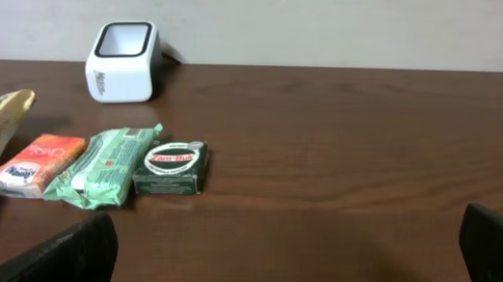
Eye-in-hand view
1. In gripper-forward terms, how far away is the small green box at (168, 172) from the tips? Tell me briefly.
20.1 cm forward.
